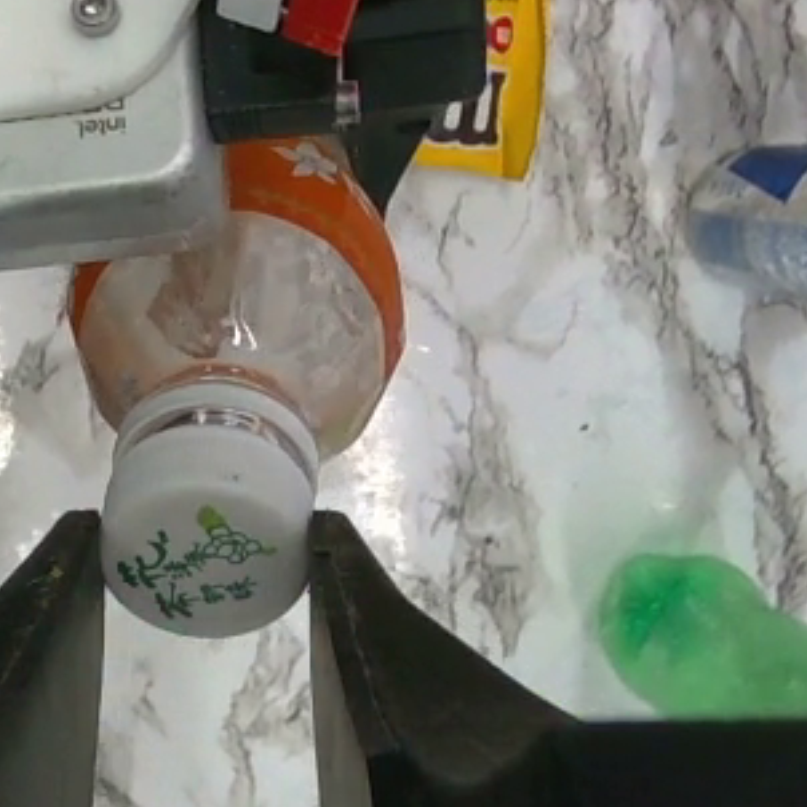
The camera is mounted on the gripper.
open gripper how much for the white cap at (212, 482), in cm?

My estimate is 2.7 cm.

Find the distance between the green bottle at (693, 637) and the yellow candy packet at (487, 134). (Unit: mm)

The distance is about 188 mm.

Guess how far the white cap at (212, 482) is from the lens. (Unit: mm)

132 mm from the camera.

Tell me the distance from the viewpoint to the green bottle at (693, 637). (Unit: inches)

Its depth is about 14.2 in.

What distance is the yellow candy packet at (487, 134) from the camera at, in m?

The depth is 0.362 m.

